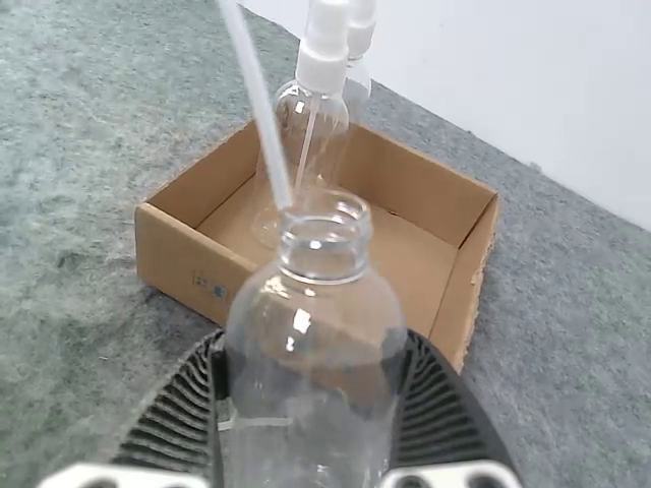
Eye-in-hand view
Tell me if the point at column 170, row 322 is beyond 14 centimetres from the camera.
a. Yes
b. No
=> a. Yes
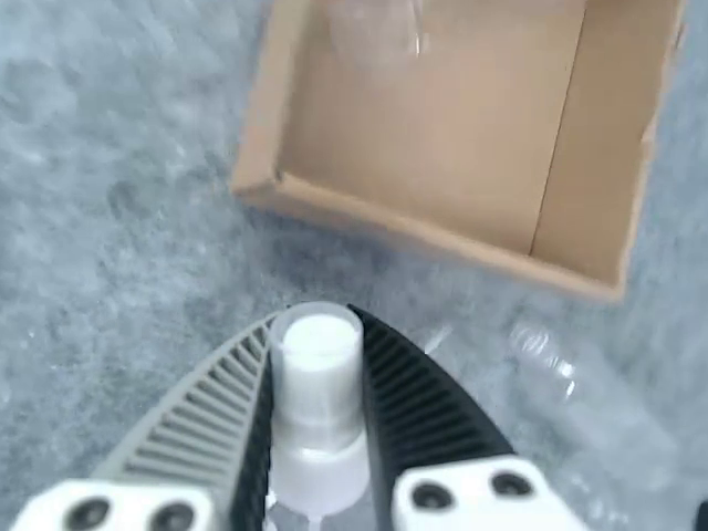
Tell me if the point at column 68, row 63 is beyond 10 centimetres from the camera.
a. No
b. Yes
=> b. Yes
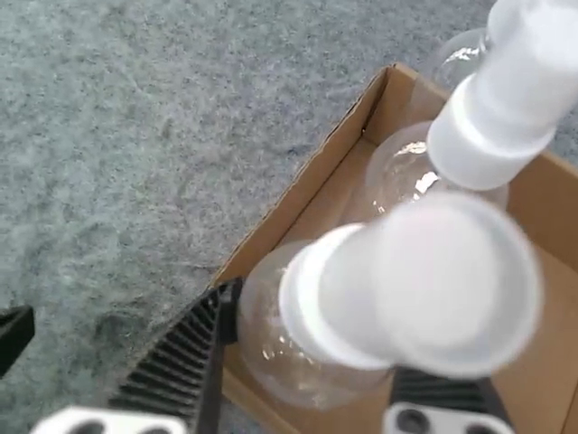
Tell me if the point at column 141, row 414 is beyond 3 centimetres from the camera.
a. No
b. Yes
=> b. Yes
